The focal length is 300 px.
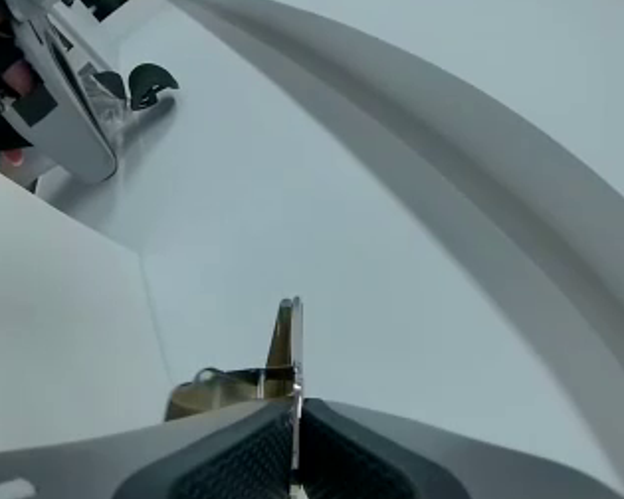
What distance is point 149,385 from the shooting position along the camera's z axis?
469 millimetres

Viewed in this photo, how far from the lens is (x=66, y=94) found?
110 millimetres

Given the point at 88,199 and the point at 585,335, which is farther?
the point at 88,199

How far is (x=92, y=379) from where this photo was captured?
1.215ft

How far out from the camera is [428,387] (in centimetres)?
39.3

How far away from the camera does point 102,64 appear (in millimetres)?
1422

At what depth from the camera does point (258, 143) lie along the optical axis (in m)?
0.731

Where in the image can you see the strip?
[288,341]

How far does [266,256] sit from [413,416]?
378 mm

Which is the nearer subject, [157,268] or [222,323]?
[222,323]

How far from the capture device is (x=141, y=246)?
28.62 inches

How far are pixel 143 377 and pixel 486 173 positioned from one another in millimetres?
720

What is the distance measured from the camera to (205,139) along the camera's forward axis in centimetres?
82.8

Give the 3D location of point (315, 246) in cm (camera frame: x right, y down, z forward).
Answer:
(0.7, -0.6, 55.1)

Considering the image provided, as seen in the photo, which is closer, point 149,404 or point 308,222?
point 149,404

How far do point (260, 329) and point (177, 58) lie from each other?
1422mm

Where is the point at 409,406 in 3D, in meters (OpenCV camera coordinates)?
(0.140, 0.226, 0.390)

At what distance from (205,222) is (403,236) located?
44.3cm
